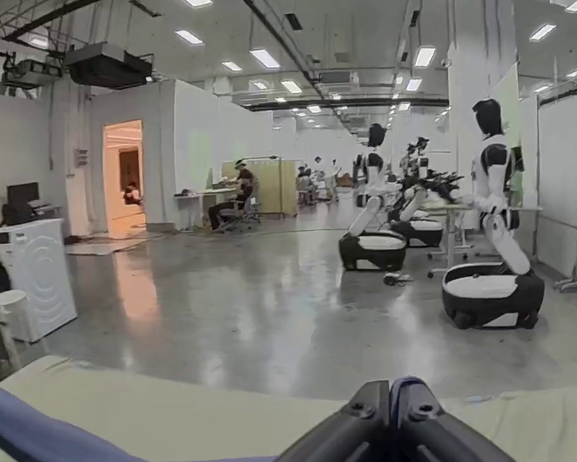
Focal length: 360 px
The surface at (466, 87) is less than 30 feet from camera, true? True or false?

true

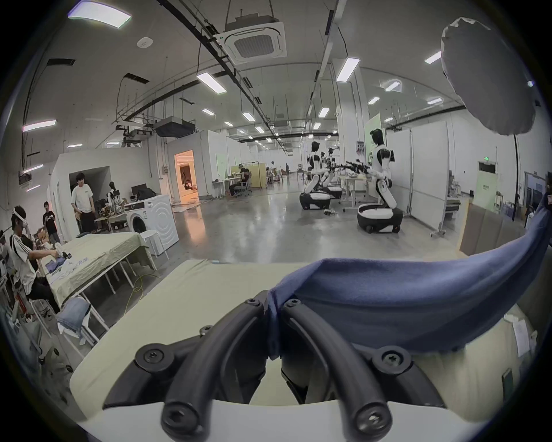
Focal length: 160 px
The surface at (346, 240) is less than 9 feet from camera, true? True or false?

true

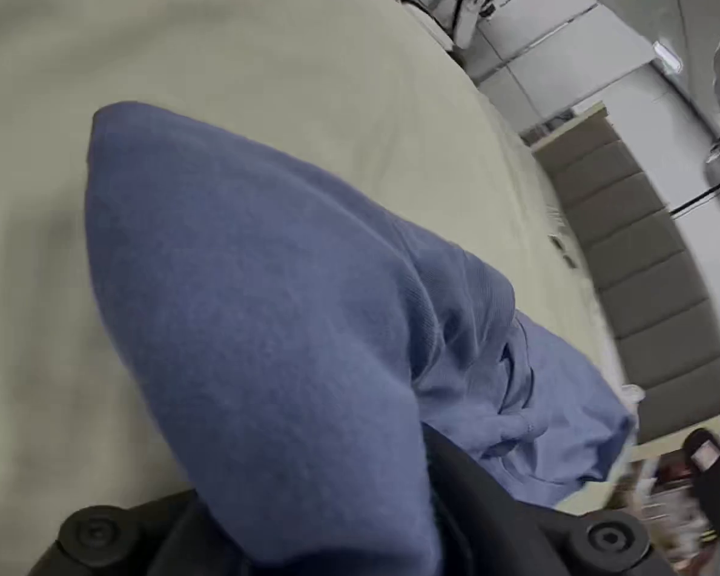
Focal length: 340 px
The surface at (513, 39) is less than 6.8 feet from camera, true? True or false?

false

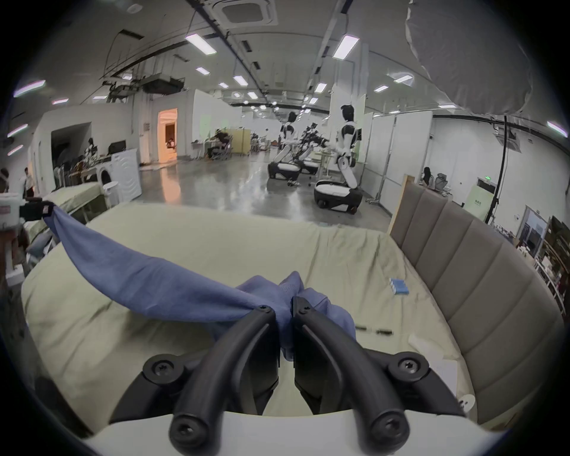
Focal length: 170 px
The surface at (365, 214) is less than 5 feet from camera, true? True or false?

false

